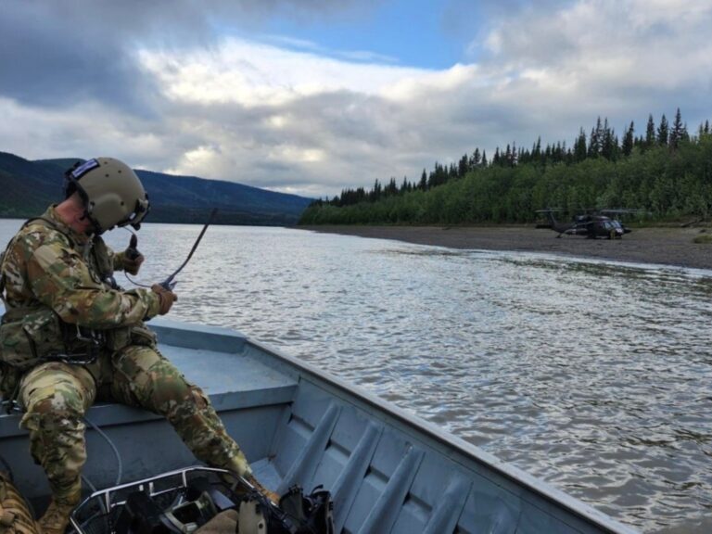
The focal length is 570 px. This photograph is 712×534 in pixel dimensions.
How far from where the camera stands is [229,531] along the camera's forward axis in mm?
2762

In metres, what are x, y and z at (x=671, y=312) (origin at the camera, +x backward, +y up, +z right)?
(-17.46, -1.45, 9.98)

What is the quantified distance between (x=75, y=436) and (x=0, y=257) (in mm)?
1132

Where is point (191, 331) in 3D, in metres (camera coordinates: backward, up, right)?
(-5.55, -0.61, -1.54)

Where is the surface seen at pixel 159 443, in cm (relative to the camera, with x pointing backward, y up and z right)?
(-379, -113, -125)

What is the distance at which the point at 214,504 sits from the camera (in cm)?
312

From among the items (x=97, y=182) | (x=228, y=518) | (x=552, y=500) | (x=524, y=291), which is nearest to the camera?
(x=552, y=500)

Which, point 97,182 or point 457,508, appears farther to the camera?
point 97,182

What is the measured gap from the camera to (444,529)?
2.79m

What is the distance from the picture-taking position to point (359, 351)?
12522mm

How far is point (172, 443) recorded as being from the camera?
12.6 feet

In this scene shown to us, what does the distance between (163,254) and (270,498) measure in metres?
47.6

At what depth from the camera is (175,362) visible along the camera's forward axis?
16.3ft

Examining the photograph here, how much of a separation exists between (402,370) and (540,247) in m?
45.3

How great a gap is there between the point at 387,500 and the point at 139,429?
5.43 feet

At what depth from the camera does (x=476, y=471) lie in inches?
109

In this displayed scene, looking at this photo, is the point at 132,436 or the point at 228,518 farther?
the point at 132,436

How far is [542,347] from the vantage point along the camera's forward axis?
13018 mm

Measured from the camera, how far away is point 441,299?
2119cm

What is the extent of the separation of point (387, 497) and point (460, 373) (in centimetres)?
797

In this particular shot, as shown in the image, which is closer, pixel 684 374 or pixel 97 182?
pixel 97 182

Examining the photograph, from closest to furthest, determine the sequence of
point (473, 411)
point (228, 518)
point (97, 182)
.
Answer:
point (228, 518)
point (97, 182)
point (473, 411)

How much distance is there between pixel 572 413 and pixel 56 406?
7348 mm
